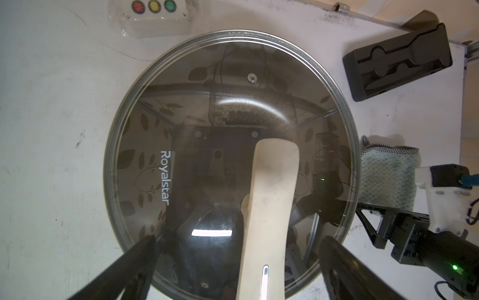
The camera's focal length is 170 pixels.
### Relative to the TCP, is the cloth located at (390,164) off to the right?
yes

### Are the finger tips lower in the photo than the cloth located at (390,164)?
yes

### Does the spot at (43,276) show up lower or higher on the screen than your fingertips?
lower

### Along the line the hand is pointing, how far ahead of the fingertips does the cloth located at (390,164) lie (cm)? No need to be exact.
approx. 25 centimetres

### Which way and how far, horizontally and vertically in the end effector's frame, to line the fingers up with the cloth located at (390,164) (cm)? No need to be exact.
right 33 centimetres; down 10 centimetres

